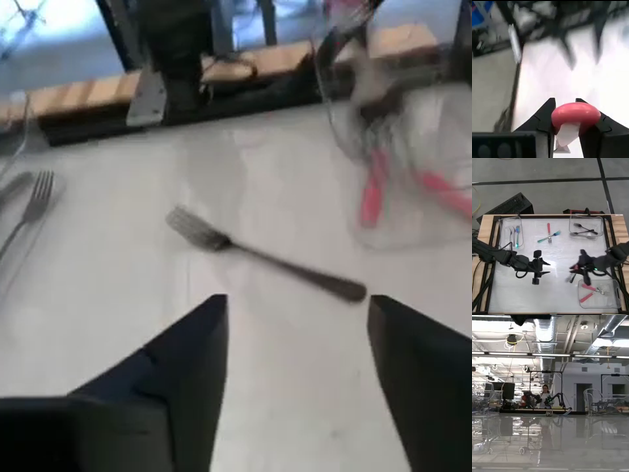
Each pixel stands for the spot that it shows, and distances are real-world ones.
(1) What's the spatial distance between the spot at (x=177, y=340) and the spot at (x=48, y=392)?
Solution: About 25.9cm, straight-line.
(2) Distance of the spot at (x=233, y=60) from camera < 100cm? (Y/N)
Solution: Y
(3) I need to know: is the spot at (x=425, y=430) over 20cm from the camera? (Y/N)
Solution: N
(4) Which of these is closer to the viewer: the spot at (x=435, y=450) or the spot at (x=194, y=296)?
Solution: That would be the spot at (x=435, y=450).
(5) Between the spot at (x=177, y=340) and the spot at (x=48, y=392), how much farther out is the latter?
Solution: It's 21.4cm farther away.
